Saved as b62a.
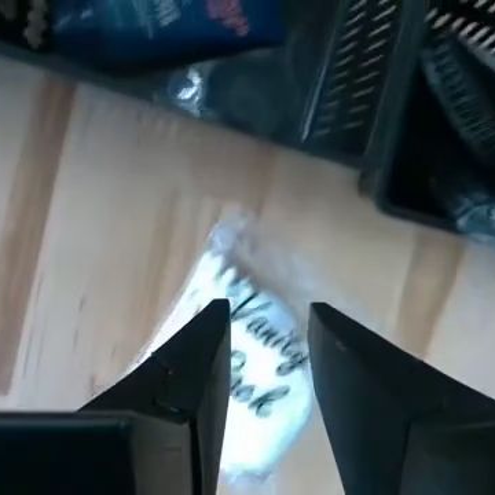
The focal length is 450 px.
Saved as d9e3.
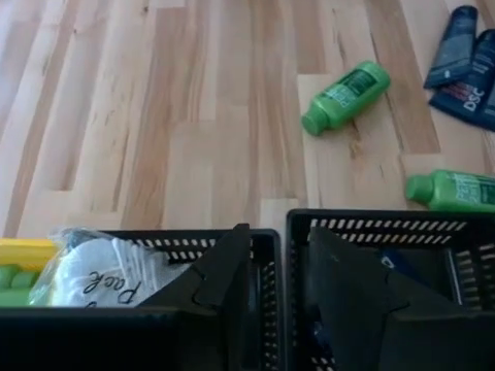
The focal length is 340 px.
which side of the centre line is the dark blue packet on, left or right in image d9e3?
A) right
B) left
A) right
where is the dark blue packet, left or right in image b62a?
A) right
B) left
B) left
